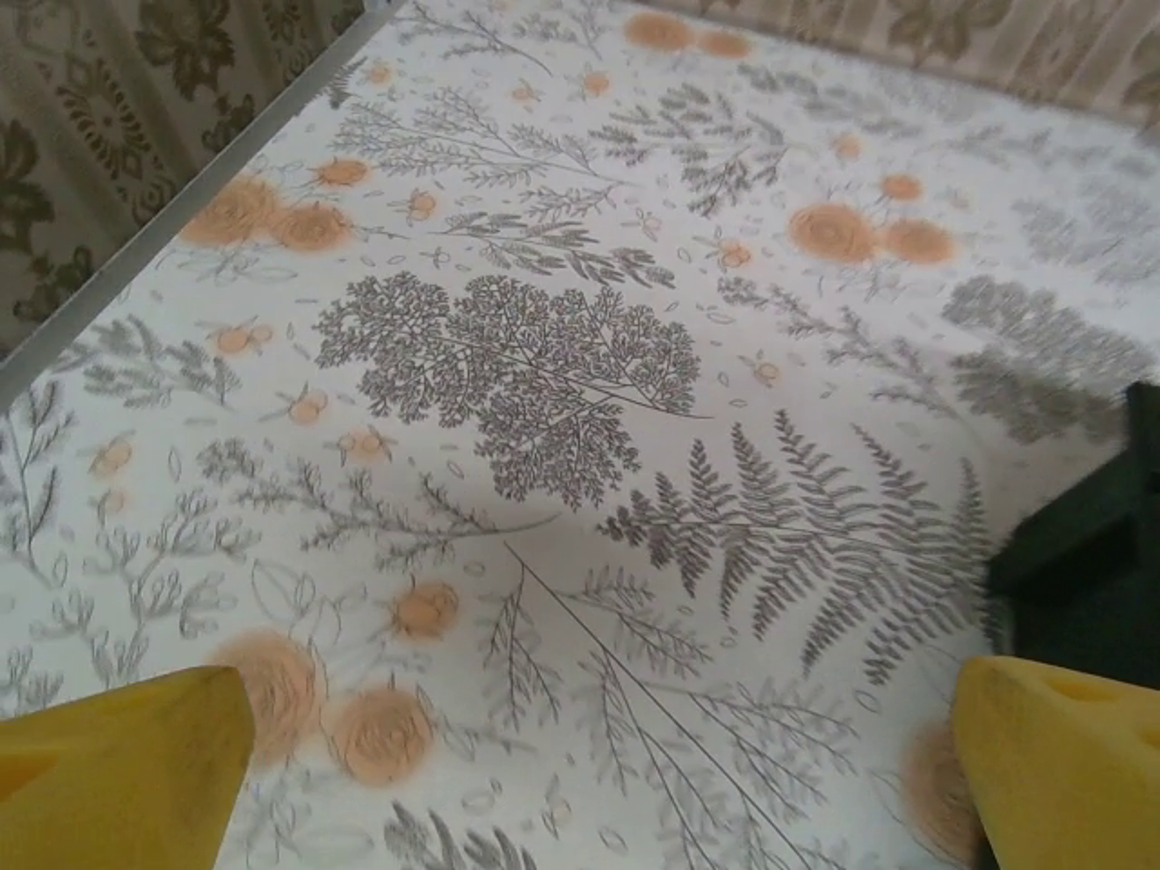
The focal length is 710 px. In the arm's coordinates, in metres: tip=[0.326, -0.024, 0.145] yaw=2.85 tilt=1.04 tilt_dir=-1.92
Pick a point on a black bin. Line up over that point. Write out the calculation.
Black bin: at (1086, 580)
Going straight down, the gripper lands at: (557, 805)
Offset right in the picture ≈ 0.152 m
Offset up in the picture ≈ 0.053 m
Picture right, in the arm's axes = (cos(yaw), sin(yaw)) = (cos(2.85), sin(2.85)) = (-0.958, 0.287)
Picture up, in the arm's axes = (-sin(yaw), cos(yaw)) = (-0.287, -0.958)
Move = offset right × picture right + offset up × picture up = 0.152 × (-0.958, 0.287) + 0.053 × (-0.287, -0.958) = (-0.161, -0.007) m
New position = tip + move = (0.326, -0.024) + (-0.161, -0.007) = (0.165, -0.031) m
Length of the move = √((-0.161)² + (-0.007)²) = 0.161 m
Lined up to begin with (within 0.02 m)? 0.161 ≥ 0.02, so no
